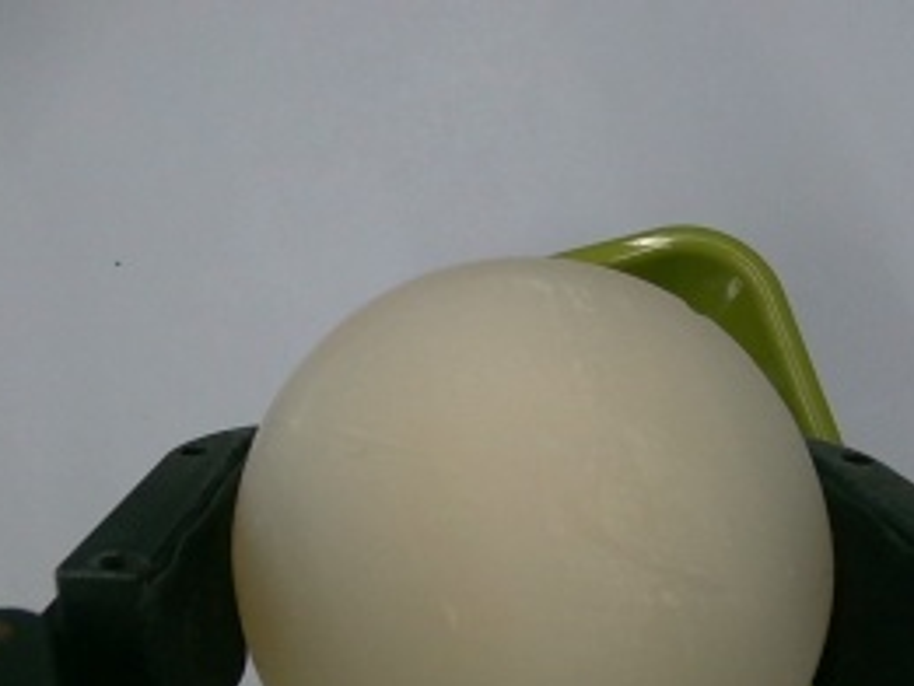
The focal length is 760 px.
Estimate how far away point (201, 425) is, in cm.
20.0
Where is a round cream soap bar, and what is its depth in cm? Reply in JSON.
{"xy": [534, 544], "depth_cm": 7.2}
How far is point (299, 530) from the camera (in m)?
0.077
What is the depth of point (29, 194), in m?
0.222
